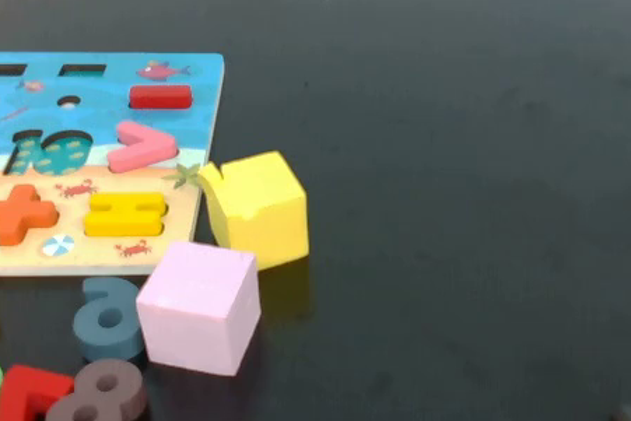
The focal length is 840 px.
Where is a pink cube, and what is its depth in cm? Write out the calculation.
Position in the image: (199, 298)
Edge pixels: (186, 368), (210, 246)
Apparent size = sqrt((210 - 186)^2 + (368 - 246)^2) = 124 px
Actual size ≈ 3.6 cm
Distance from the camera = focal length * actual size / apparent size = 840 * 3.6 / 124 = 24.4 cm
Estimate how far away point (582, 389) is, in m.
0.245
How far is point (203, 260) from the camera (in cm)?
24.6
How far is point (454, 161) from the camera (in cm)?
32.0
